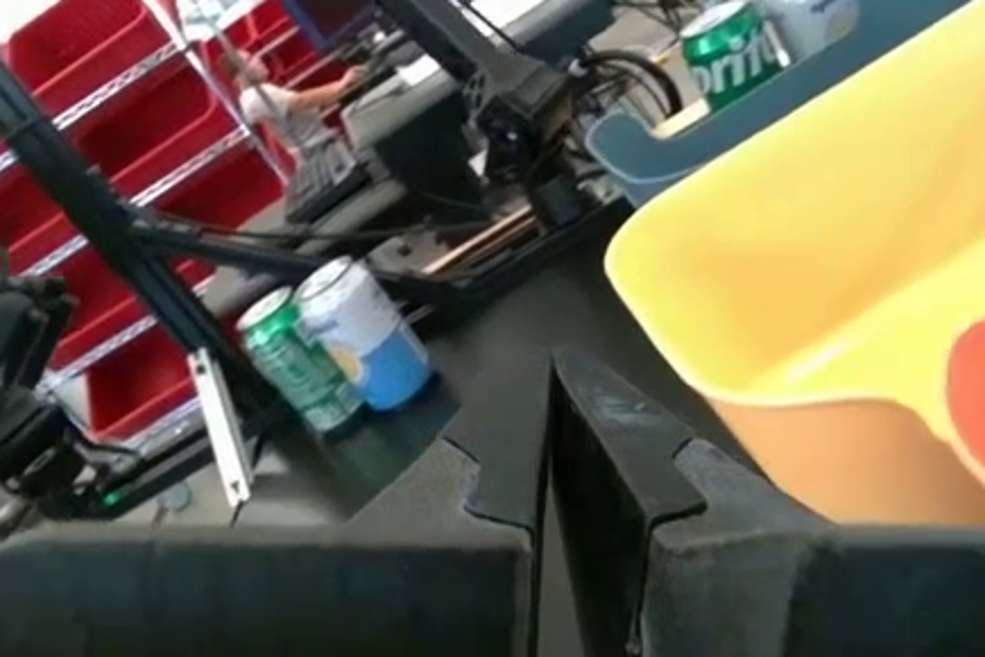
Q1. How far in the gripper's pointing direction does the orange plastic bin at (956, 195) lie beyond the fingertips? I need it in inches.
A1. 10 inches.

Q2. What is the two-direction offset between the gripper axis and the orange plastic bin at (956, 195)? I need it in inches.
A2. Right: 9 inches, down: 2 inches.

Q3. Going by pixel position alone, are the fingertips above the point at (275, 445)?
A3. Yes.

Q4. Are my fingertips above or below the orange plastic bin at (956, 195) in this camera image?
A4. Below.

